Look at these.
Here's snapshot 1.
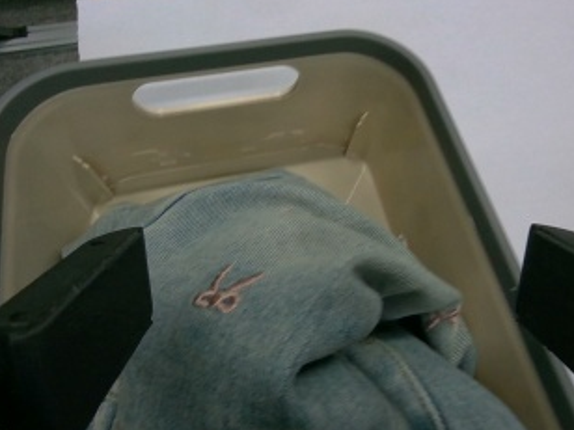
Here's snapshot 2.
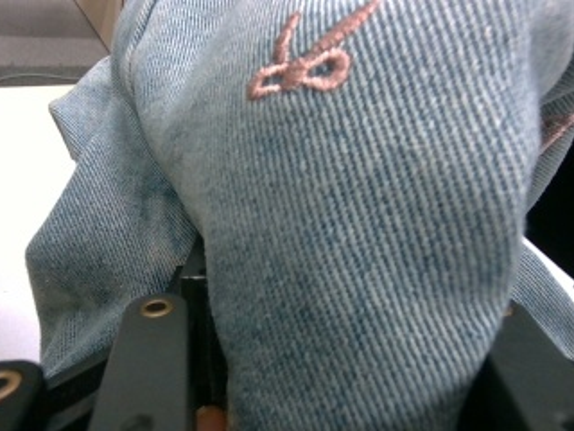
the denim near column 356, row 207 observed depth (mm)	60
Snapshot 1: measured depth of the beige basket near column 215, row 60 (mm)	190
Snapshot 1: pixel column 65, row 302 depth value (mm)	62
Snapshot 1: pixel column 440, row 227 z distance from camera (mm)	189
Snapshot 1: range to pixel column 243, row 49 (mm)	188
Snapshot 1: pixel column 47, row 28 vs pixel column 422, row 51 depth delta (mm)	728
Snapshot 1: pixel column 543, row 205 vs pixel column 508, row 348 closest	pixel column 508, row 348
